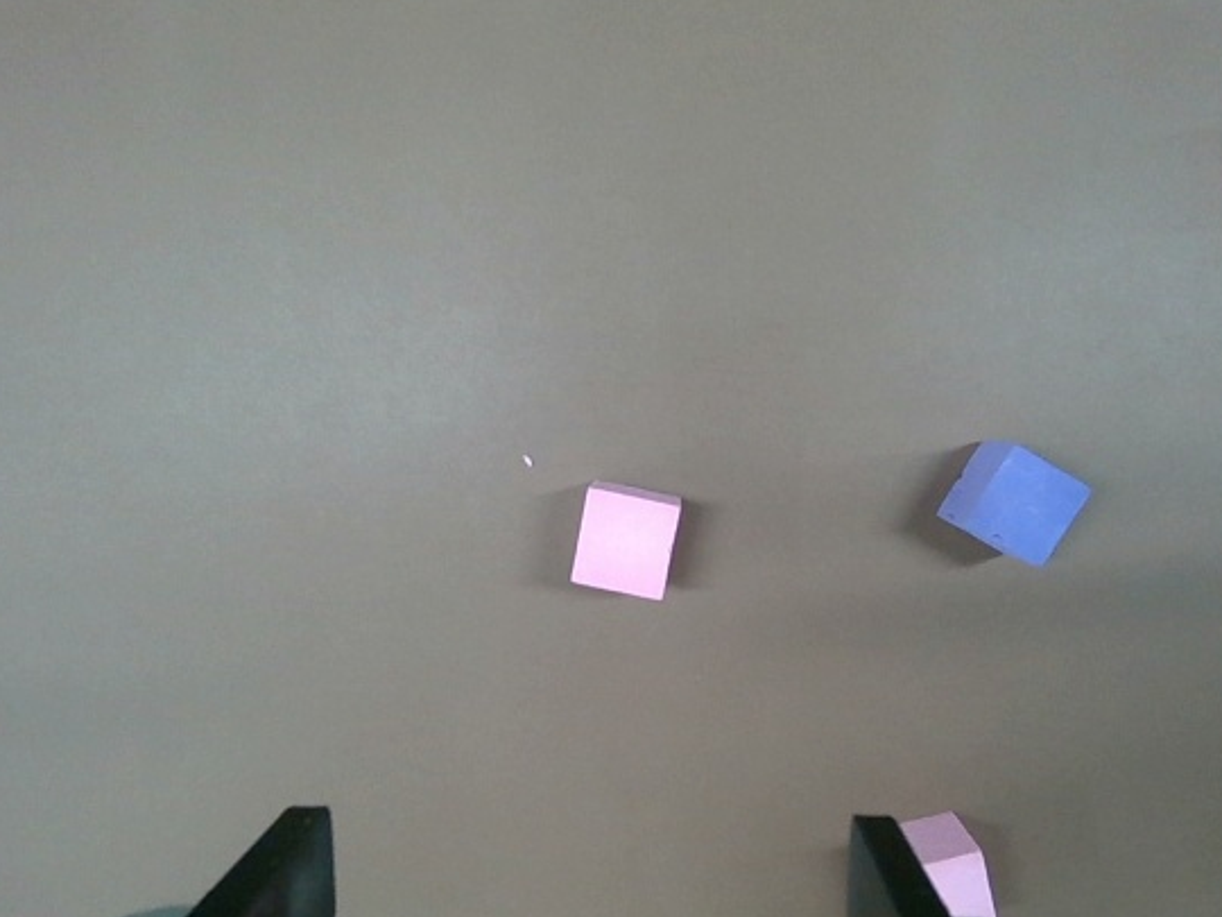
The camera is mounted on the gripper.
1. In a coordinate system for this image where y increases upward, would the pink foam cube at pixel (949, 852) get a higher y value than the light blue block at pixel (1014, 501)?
no
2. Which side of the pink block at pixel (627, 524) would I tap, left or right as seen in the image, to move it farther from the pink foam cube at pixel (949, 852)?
right
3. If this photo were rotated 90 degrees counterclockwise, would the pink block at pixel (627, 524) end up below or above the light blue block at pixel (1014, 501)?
below
